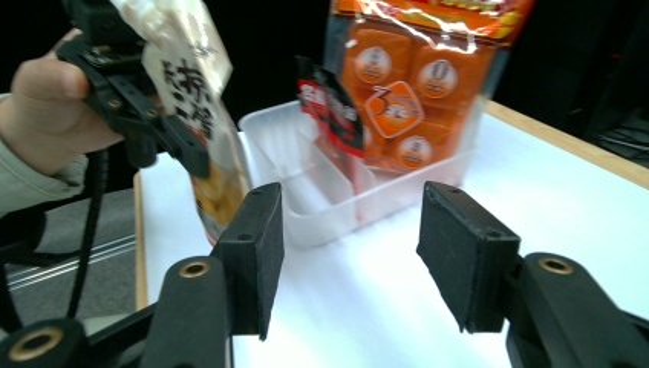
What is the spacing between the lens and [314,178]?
0.41 meters

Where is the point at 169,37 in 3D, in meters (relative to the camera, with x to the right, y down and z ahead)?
(-0.079, -0.074, 0.168)

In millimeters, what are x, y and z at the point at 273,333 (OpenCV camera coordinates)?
(-40, 118, 262)

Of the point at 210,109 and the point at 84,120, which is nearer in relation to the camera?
the point at 210,109

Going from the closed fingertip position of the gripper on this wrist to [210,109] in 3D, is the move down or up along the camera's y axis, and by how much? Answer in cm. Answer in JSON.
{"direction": "up", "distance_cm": 4.5}

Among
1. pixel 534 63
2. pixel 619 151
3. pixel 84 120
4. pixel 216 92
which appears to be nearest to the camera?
pixel 216 92

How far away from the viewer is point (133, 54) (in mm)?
227

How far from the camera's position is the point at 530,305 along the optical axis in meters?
0.06

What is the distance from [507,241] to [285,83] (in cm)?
120.6

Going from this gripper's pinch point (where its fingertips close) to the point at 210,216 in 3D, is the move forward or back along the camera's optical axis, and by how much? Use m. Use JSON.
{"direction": "forward", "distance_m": 0.106}

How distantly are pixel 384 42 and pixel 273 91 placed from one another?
0.91 m

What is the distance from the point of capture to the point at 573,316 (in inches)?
2.08

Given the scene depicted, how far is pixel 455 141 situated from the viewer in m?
0.36

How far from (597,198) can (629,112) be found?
73.04 inches

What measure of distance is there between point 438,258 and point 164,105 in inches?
7.36

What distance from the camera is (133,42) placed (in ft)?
0.76

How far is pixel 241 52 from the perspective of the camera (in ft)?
3.53

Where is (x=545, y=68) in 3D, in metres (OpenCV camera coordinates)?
(0.938, -0.489, 1.397)

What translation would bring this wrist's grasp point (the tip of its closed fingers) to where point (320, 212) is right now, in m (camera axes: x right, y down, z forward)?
(-0.012, 0.019, 0.181)

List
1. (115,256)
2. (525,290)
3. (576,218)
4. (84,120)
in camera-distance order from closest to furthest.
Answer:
1. (525,290)
2. (84,120)
3. (576,218)
4. (115,256)

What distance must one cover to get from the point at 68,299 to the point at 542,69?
2020 mm

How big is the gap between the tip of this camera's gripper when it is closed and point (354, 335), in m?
0.18

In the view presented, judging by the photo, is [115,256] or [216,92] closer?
[216,92]

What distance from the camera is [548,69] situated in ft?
4.57

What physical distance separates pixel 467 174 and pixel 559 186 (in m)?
0.10

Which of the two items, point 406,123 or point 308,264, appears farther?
point 406,123

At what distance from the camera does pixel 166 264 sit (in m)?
0.33
